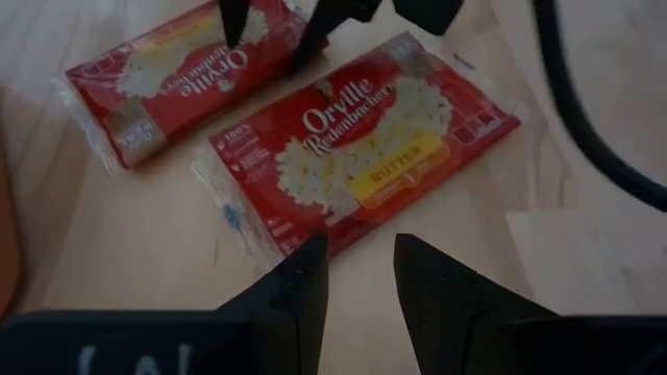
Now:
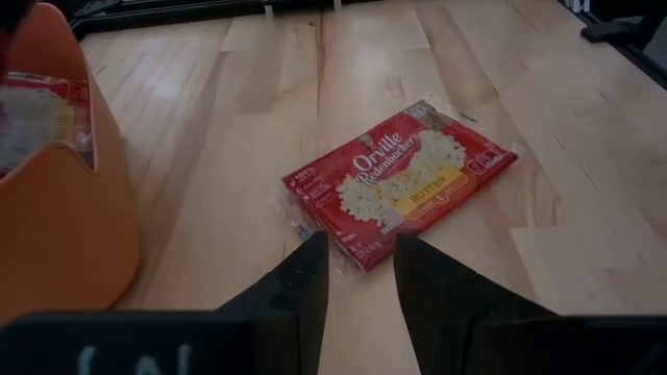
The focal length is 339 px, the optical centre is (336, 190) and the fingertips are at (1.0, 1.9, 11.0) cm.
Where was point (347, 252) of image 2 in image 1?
[279, 250]
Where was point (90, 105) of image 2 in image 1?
out of view
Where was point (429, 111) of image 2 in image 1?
[414, 49]
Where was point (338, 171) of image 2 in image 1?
[281, 131]
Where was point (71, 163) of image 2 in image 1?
out of view
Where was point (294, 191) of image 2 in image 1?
[222, 156]
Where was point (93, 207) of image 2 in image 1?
out of view
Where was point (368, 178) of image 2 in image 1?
[320, 144]
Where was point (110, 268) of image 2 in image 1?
out of view
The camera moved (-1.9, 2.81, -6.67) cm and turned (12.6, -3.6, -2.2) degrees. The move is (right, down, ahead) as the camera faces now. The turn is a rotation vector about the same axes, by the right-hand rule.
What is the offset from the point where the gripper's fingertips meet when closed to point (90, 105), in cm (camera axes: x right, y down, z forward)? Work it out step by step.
Same point in image 1: out of view, so can't triangulate
Depth ~ 25.6 cm
Right of the camera ~ -18.9 cm
Down from the camera ~ -6.5 cm
From the fingertips = (right, down, depth) - fingertips = (-18.9, -6.5, 25.6) - (1.0, 1.9, 11.0) = (-19.9, -8.4, 14.6) cm
Would the fingertips close on that exact spot? no
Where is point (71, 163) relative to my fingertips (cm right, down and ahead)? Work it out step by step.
Same point in image 1: out of view, so can't triangulate
Depth ~ 17.0 cm
Right of the camera ~ -13.5 cm
Down from the camera ~ -1.4 cm
From the fingertips = (right, down, depth) - fingertips = (-13.5, -1.4, 17.0) - (1.0, 1.9, 11.0) = (-14.5, -3.3, 6.0) cm
Would the fingertips close on that exact spot? no
